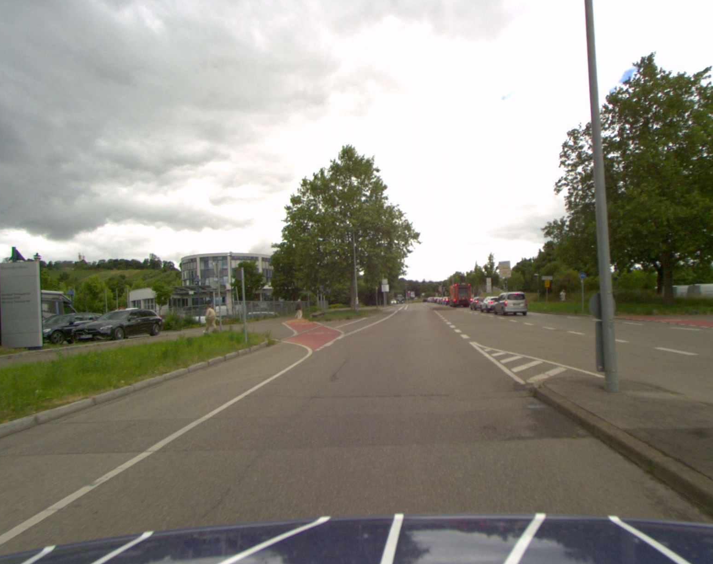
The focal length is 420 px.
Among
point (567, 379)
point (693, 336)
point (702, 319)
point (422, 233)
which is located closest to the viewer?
point (567, 379)

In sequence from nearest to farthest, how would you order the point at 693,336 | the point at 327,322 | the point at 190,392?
the point at 190,392, the point at 693,336, the point at 327,322

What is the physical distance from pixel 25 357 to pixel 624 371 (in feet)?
57.0

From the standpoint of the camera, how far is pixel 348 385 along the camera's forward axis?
27.8ft

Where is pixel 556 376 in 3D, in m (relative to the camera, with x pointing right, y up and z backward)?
(4.26, -1.99, -8.35)

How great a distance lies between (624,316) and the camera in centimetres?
2460

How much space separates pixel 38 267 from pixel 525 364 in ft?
55.1

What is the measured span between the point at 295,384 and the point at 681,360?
907cm

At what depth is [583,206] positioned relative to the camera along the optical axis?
99.9 ft

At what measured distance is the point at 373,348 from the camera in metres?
14.9

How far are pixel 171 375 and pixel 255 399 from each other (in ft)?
11.0

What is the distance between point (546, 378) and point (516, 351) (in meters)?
4.31

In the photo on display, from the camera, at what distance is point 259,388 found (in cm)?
864

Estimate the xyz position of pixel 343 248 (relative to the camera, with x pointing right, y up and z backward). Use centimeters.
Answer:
(-96, 308, -3999)

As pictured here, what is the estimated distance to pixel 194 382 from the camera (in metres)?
9.79

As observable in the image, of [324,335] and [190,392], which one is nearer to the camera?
[190,392]

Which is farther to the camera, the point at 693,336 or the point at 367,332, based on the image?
the point at 367,332

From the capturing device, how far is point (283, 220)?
45.8 m

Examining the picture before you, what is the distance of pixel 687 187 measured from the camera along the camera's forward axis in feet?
85.2

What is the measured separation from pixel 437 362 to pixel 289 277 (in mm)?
50187

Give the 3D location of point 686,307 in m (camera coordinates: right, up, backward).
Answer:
(23.48, -1.80, -27.22)

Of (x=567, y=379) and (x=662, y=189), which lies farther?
(x=662, y=189)

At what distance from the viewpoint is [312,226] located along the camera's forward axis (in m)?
46.7
